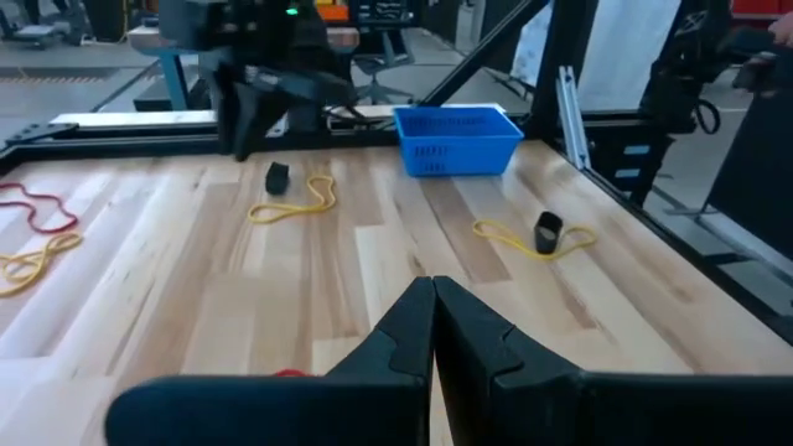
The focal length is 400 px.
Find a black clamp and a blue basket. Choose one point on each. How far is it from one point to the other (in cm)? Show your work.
Black clamp: at (276, 183), depth ~ 46.6 cm
Blue basket: at (459, 141), depth ~ 48.2 cm
Difference across the image ~ 22.0 cm
Depth difference = 48.2 - 46.6 = 1.6 cm
Distance = sqrt(difference across the image**2 + depth difference**2) = sqrt(22.0**2 + 1.6**2) = 22.1 cm
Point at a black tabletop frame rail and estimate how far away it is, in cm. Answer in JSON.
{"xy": [621, 130], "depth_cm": 63.7}
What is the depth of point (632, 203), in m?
0.468
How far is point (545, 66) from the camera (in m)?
0.572
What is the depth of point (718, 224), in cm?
191.2
